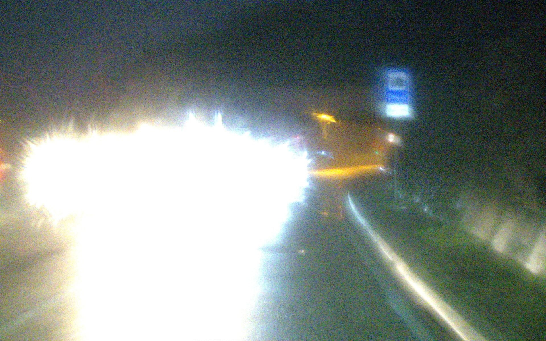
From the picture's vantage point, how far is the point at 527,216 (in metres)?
13.1

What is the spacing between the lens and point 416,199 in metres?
26.0

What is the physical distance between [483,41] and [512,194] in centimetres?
1180

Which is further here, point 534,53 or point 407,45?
point 407,45

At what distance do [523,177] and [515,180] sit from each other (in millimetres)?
406

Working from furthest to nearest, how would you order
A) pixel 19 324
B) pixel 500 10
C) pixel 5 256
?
1. pixel 500 10
2. pixel 5 256
3. pixel 19 324

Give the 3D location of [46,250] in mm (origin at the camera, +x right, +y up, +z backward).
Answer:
(-3308, -1220, -14327)

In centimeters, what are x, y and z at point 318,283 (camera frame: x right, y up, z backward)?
(57, -141, -1185)

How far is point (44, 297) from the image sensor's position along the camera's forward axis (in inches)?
393

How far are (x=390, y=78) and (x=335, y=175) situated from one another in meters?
2.92

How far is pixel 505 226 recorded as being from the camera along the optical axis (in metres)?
14.2

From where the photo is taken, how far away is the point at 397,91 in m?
25.6

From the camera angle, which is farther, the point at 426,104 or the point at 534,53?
the point at 426,104

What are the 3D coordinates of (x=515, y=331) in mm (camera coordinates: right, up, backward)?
(1940, -1302, -7750)

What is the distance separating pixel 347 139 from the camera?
25717 millimetres

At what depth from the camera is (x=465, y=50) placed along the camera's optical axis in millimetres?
30620

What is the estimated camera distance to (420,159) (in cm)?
2557

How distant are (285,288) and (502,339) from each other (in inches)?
158

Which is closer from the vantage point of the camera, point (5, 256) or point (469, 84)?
point (5, 256)

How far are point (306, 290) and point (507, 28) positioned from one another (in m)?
12.9

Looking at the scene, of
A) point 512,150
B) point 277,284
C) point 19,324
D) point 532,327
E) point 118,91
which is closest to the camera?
point 532,327

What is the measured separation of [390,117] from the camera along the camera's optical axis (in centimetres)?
2566

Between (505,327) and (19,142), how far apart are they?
1469 cm
